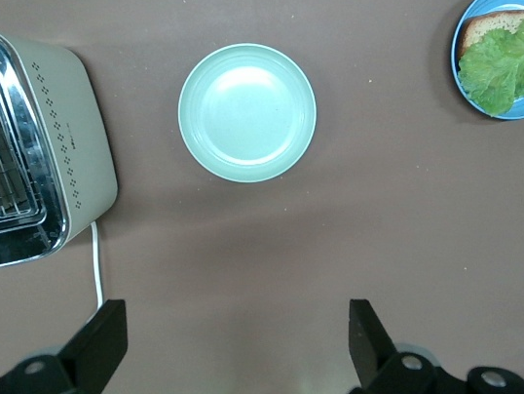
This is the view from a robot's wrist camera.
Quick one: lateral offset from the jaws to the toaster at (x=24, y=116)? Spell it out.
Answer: left by twenty-three centimetres
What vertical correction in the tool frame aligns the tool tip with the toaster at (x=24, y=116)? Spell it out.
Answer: up by nine centimetres
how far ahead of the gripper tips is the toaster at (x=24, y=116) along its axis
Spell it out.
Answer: twenty-two centimetres
